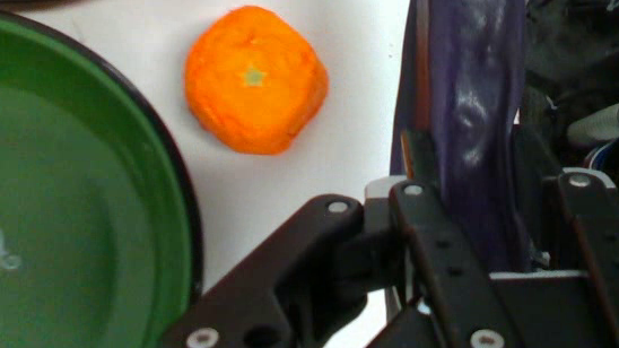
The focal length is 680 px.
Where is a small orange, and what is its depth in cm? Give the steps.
Pixel: (254, 95)
Opposite edges: (200, 37), (305, 126)
Apparent size = sqrt((305 - 200)^2 + (126 - 37)^2) = 138 px
Real size ≈ 5.6 cm
Depth = focal length * real size / apparent size = 680 * 5.6 / 138 = 27.6 cm
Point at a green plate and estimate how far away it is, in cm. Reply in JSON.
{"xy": [68, 214], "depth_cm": 29.2}
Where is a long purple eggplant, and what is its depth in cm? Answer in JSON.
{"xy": [470, 43], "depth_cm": 18.2}
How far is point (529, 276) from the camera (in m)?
0.120
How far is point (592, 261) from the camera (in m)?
0.111
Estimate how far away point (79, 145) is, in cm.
29.4
